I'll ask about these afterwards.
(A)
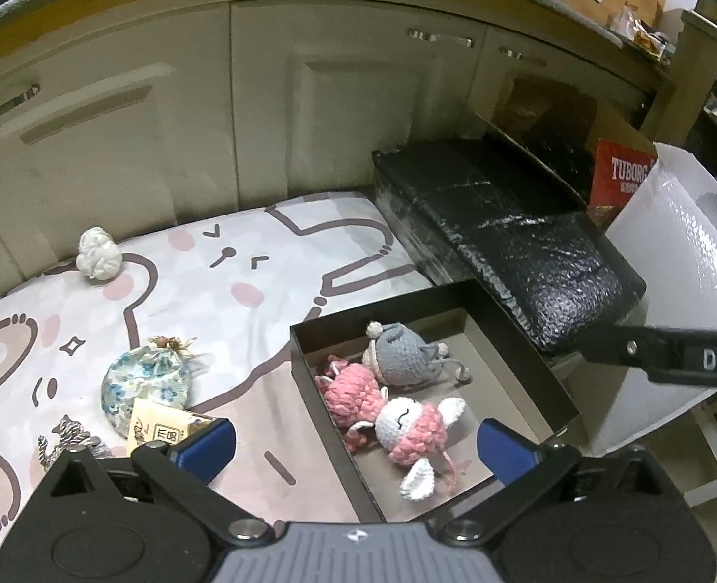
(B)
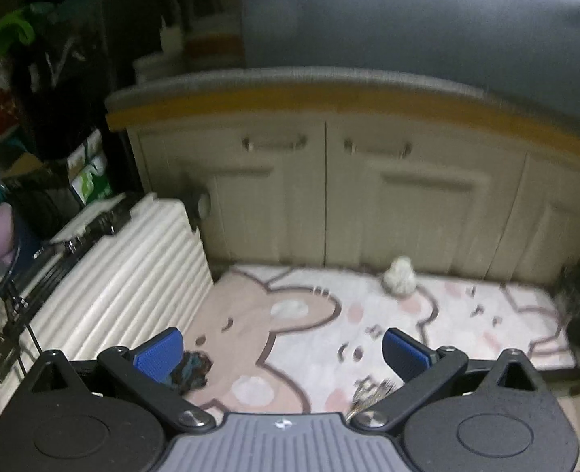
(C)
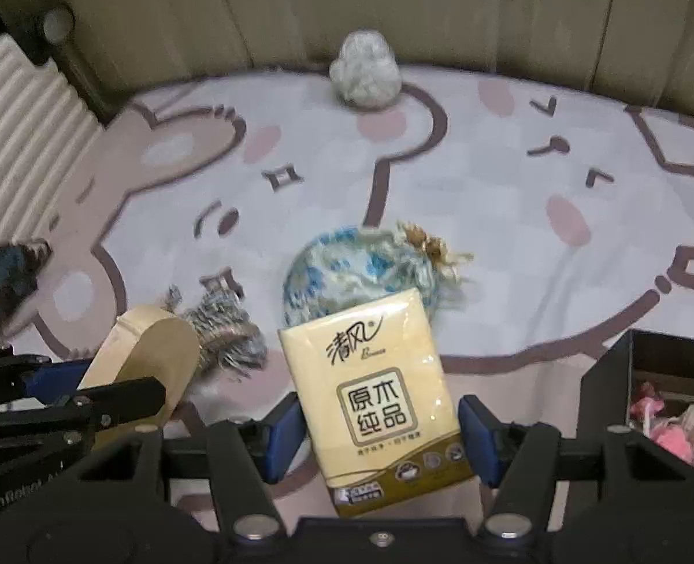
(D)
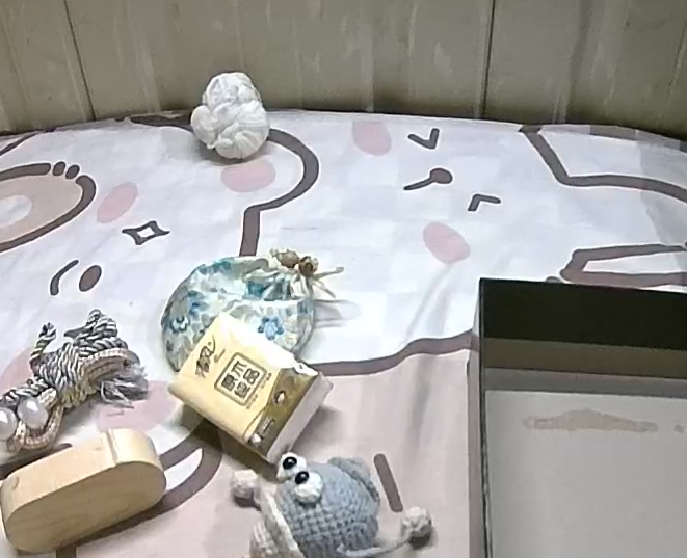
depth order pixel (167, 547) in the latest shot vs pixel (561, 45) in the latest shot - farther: pixel (561, 45) in the latest shot
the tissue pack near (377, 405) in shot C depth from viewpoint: 118 mm
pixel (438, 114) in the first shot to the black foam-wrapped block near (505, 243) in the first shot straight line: 269 mm
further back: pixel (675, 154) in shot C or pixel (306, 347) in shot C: pixel (675, 154) in shot C
